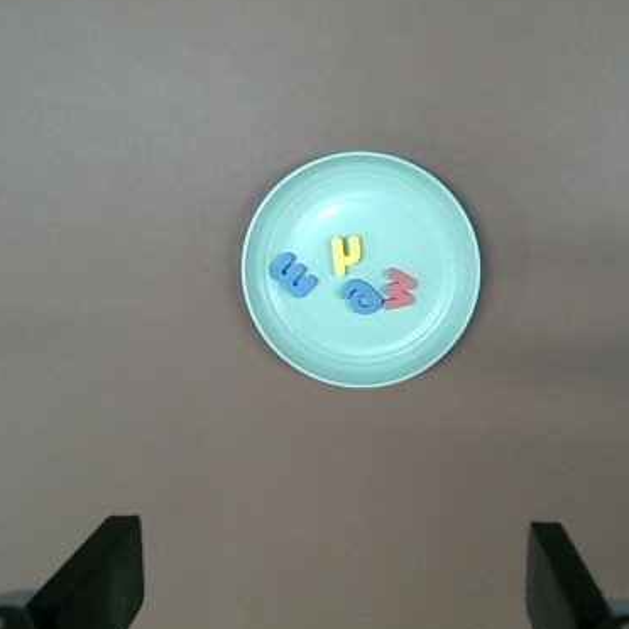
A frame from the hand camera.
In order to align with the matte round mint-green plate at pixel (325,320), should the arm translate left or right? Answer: Left, no doubt.
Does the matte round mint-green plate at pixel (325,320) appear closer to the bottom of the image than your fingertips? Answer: No.
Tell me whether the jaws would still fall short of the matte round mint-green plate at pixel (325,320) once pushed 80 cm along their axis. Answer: no
